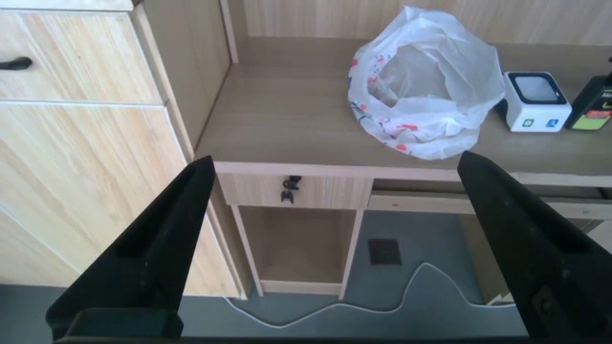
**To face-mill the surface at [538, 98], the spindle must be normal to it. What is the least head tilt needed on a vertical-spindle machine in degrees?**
5°

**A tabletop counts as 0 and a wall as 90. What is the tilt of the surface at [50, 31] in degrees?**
86°

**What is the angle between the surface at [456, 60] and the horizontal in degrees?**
74°

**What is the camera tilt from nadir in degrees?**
40°

